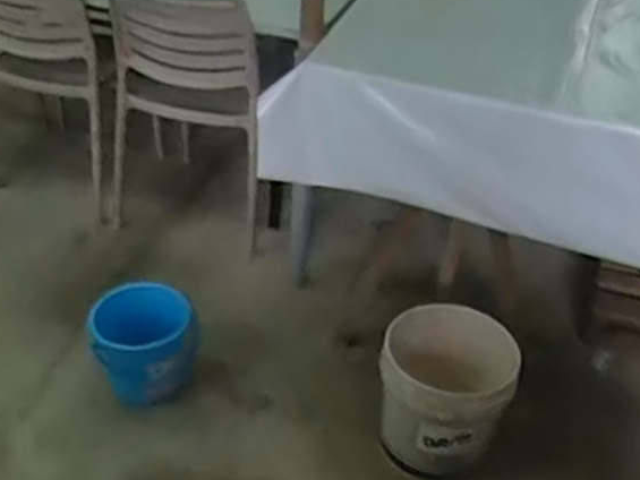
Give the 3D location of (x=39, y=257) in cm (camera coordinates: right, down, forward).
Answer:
(-88.2, 5.6, 241.1)

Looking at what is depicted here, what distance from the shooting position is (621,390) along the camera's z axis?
2.051 metres

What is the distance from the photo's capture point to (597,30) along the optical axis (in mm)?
1896

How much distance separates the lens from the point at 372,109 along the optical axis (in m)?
1.693

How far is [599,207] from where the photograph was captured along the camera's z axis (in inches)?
69.34

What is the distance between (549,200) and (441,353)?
1.426 feet

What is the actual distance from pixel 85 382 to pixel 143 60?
0.965 meters

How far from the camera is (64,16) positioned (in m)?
2.251

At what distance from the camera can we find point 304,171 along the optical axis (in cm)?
185.0

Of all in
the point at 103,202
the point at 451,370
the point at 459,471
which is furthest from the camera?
the point at 103,202

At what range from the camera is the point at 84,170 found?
266.4 centimetres

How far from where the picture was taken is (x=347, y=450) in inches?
68.92

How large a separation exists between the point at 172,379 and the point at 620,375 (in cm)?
118.3

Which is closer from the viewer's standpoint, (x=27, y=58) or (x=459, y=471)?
(x=459, y=471)

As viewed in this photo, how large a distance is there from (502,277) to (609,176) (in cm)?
39.9

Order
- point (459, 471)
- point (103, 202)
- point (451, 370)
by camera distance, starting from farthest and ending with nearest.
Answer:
point (103, 202), point (451, 370), point (459, 471)

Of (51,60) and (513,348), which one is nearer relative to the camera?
(513,348)

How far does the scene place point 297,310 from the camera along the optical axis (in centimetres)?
217.5

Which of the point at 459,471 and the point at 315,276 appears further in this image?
the point at 315,276

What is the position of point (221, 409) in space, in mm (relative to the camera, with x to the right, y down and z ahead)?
(-251, 432, 1946)

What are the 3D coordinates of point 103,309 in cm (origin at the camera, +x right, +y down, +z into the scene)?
(-52.0, 16.8, 184.3)

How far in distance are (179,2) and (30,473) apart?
4.292 feet

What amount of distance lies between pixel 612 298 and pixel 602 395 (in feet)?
0.857
